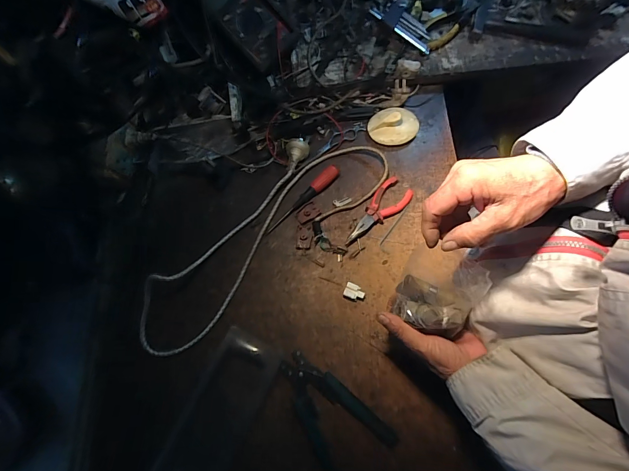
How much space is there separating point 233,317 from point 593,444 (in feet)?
1.40

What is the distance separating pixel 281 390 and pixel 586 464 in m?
0.34

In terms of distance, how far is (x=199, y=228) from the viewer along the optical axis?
553 mm

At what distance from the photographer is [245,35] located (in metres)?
0.58

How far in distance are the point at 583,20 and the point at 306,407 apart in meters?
0.81

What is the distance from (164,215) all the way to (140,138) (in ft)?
0.43

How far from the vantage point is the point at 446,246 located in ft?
1.06

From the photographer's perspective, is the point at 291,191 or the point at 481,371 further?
the point at 291,191

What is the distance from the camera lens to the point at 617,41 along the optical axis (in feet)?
2.00

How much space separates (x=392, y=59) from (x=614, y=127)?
409 mm

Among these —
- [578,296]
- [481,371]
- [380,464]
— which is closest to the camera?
[578,296]

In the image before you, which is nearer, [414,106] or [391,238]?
[391,238]

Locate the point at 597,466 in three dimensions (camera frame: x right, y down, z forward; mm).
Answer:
(234, 192, 276)

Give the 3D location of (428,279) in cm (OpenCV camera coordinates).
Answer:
(18.0, 7.0, 53.0)

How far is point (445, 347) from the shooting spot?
381 mm

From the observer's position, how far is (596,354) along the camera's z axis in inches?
11.44

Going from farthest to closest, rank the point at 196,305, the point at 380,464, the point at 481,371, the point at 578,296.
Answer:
the point at 196,305, the point at 380,464, the point at 481,371, the point at 578,296

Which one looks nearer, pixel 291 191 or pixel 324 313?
pixel 324 313

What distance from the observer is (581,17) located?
1.953 feet

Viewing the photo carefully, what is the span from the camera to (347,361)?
0.49 m

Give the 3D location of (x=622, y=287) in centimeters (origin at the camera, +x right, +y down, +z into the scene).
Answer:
(20.7, 3.5, 22.4)

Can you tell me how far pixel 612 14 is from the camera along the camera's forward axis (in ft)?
2.06
